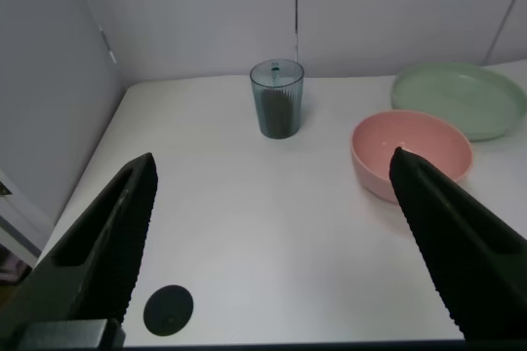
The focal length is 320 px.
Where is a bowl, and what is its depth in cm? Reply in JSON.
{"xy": [405, 128], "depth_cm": 46.2}
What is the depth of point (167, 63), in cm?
71.6
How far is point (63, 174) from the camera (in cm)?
50.2
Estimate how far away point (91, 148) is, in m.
0.582
